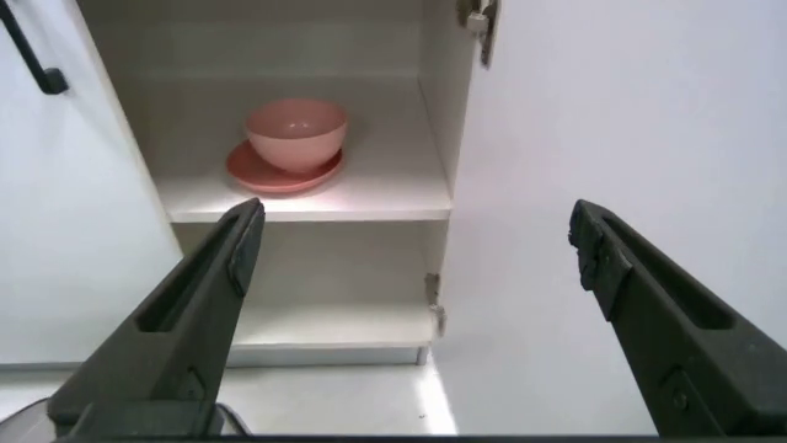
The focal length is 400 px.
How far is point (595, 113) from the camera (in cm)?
26.0
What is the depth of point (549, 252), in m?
0.33
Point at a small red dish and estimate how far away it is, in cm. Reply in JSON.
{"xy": [258, 176], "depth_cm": 53.6}
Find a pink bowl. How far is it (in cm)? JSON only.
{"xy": [296, 128], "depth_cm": 60.6}
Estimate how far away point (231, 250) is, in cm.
9.9
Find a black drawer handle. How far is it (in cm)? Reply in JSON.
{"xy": [51, 79], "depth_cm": 35.5}
